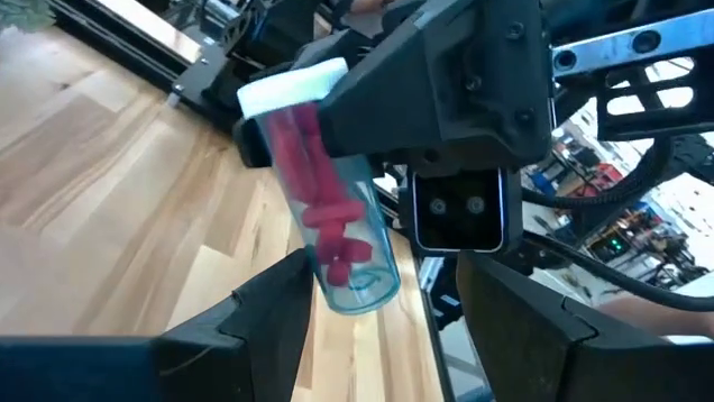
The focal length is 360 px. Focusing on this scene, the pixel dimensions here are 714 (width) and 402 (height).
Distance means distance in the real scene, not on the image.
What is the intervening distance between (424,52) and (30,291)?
28.4 cm

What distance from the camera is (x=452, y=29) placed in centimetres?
10.3

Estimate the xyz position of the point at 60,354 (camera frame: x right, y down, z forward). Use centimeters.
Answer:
(-2.8, 1.4, 3.4)

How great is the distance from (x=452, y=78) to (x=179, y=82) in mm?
440

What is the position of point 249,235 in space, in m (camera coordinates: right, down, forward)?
(-0.117, 0.037, 0.395)

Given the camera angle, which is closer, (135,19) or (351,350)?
(351,350)

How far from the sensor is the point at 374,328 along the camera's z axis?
0.425 metres

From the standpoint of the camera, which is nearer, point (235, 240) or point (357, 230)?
point (357, 230)

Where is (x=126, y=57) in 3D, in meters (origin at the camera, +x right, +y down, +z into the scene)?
(-0.279, -0.173, 0.439)

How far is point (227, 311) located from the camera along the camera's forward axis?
66mm

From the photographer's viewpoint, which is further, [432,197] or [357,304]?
[432,197]

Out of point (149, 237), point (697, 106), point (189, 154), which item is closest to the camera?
point (697, 106)

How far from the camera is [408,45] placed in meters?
0.093

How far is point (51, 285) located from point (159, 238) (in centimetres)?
8.7

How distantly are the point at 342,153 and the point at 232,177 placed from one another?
382 mm

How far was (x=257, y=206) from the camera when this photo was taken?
1.429ft

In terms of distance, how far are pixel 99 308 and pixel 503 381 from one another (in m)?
0.276

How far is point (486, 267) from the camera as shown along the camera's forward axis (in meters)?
0.091

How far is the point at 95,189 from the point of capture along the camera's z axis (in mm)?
311

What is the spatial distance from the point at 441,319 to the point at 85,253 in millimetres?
639

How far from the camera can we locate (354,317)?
1.367 ft

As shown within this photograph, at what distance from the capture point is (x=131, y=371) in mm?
34

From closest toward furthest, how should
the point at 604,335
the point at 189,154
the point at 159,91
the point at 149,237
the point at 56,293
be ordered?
1. the point at 604,335
2. the point at 56,293
3. the point at 149,237
4. the point at 189,154
5. the point at 159,91
